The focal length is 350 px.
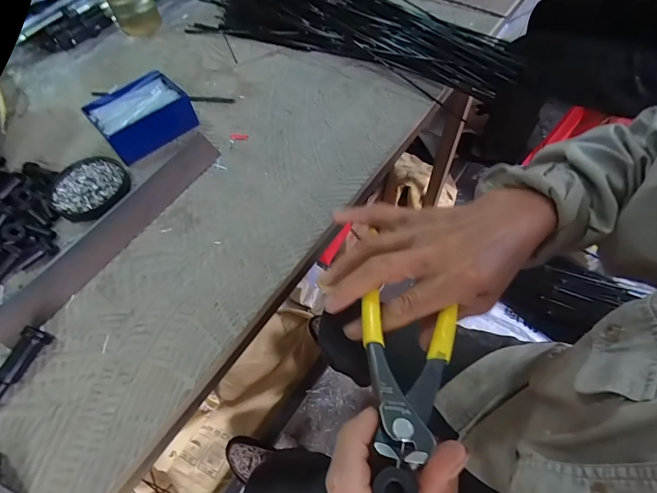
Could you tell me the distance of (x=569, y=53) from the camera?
29.91 inches

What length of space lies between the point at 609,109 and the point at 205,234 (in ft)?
3.036

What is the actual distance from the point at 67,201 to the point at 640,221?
552 mm

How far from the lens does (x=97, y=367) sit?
313mm

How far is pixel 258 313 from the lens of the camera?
0.333 metres

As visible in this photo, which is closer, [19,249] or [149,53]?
[19,249]

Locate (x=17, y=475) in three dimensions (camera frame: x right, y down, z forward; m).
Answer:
(-0.238, 0.175, 0.273)

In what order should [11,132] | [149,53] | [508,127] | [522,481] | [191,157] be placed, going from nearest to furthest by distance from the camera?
1. [522,481]
2. [191,157]
3. [11,132]
4. [149,53]
5. [508,127]

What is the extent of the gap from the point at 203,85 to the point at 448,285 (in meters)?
0.477

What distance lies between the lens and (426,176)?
1.122 meters

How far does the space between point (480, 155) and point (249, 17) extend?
997mm

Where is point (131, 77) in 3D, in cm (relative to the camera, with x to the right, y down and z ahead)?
(-30.8, -26.3, 55.2)

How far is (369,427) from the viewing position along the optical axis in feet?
0.579

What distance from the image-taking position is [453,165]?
4.386ft

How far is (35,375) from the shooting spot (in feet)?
1.028

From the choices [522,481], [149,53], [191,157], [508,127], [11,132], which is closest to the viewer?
[522,481]

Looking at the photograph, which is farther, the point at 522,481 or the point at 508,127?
the point at 508,127

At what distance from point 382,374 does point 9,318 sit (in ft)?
1.127

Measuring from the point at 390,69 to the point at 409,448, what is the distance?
48.9 centimetres

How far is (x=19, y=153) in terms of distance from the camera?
0.462 metres

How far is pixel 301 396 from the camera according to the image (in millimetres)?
935

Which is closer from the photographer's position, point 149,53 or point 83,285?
point 83,285

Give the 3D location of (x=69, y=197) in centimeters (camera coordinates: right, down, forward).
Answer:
(-29.9, -5.6, 40.9)
